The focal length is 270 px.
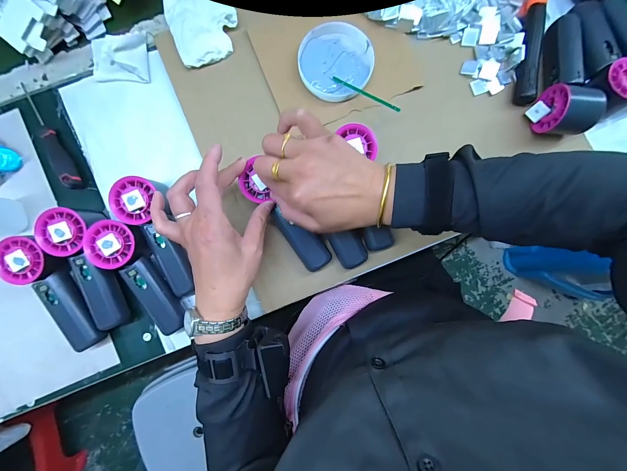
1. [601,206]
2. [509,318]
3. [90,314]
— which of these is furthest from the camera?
[509,318]

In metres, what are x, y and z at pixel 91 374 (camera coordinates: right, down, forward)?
(-0.293, 0.183, 0.361)

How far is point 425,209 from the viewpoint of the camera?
245mm

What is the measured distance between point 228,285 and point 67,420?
1.31m

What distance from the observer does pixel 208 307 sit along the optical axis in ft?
0.91

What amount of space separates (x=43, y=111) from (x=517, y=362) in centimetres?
59.2

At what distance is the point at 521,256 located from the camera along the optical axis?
41.35 inches

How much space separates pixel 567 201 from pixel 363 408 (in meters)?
0.22

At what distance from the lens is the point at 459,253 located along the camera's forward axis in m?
1.11

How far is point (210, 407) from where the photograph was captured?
282 mm

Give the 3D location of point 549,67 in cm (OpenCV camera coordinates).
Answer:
(32.3, -22.9, 37.4)

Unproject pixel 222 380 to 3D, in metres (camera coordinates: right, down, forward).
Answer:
(-0.093, 0.148, 0.280)

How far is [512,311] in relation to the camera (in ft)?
1.23

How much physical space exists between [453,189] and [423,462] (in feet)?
0.64

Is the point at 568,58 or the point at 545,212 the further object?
the point at 568,58

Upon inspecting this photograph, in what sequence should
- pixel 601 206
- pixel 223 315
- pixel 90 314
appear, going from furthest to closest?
pixel 90 314
pixel 223 315
pixel 601 206

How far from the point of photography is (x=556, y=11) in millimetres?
396

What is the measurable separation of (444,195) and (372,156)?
0.12 m

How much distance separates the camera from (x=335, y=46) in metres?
0.38

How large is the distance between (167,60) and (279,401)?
46.1cm

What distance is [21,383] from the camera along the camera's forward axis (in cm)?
36.6

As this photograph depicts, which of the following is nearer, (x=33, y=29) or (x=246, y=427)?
(x=246, y=427)

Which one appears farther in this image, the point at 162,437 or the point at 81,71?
the point at 162,437
